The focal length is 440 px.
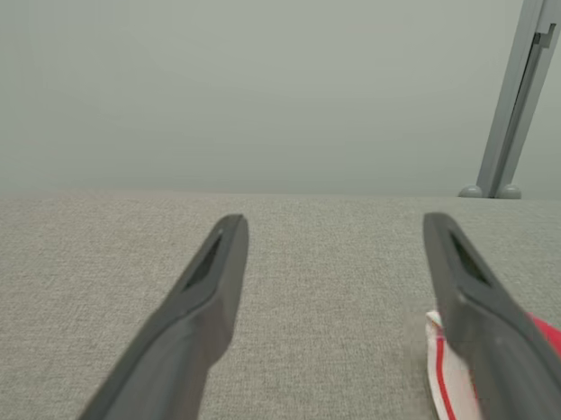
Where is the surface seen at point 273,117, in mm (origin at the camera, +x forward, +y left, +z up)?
(667, 9, 141)

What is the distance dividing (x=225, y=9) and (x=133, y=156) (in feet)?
0.870

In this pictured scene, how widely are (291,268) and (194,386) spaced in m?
0.233

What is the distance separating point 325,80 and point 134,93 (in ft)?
0.905

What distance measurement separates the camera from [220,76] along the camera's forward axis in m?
0.643

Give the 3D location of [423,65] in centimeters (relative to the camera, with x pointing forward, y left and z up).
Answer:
(61.6, -21.0, 21.4)

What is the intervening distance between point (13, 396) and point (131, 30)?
1.706 feet

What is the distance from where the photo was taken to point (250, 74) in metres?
0.637

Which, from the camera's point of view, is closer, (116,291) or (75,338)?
(75,338)

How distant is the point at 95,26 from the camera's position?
619 millimetres

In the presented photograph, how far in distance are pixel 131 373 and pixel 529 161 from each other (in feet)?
2.525

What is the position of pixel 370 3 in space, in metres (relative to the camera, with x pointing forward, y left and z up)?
(0.579, -0.123, 0.285)

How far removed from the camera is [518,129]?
66.2 centimetres

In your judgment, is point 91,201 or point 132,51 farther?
point 132,51

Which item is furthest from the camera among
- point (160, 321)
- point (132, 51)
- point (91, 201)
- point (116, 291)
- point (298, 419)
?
point (132, 51)

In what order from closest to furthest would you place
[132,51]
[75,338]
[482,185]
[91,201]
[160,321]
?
[160,321]
[75,338]
[91,201]
[132,51]
[482,185]

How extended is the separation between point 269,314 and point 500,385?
0.207 m

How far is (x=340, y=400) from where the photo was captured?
21.3 cm

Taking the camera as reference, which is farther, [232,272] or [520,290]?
[520,290]

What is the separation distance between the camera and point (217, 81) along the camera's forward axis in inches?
25.42

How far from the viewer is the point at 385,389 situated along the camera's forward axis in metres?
0.216

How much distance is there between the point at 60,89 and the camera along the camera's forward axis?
2.181ft

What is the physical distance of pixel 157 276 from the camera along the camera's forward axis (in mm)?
301
